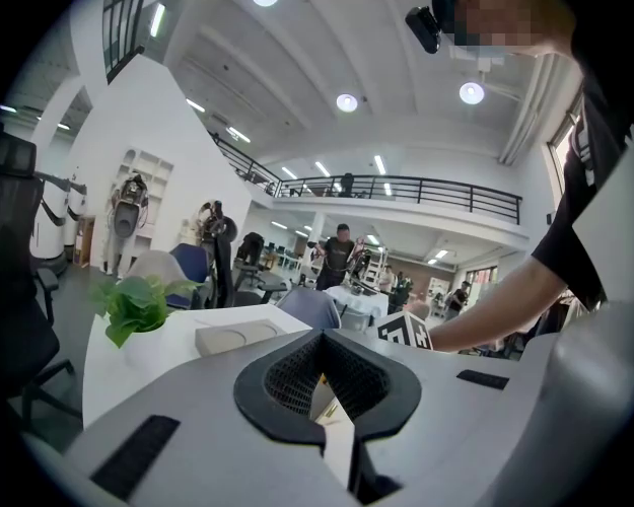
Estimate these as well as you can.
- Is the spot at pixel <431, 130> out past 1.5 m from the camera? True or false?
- True.
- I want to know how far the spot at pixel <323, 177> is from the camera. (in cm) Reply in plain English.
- The range from the camera to the spot at pixel <323, 177> is 473.7 cm.
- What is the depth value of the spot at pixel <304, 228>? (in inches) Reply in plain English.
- The z-distance from the camera to the spot at pixel <304, 228> is 244.0 in.
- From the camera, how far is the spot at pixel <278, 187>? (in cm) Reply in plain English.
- The distance between the lens and the spot at pixel <278, 187> is 562.6 cm.
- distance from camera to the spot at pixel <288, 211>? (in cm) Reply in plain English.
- Looking through the camera, the spot at pixel <288, 211> is about 514.9 cm away.
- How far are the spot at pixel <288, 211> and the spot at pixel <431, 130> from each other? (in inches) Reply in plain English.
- Taking depth into account, the spot at pixel <288, 211> and the spot at pixel <431, 130> are 203.8 in apart.
